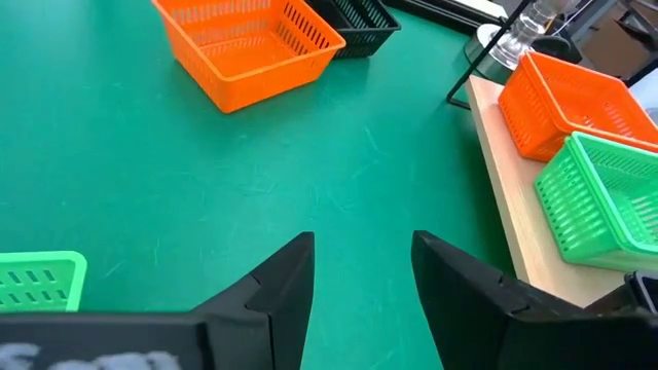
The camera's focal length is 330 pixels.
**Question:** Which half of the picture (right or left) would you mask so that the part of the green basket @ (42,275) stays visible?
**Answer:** right

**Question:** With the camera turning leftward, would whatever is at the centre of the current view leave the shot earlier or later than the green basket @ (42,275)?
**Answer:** earlier

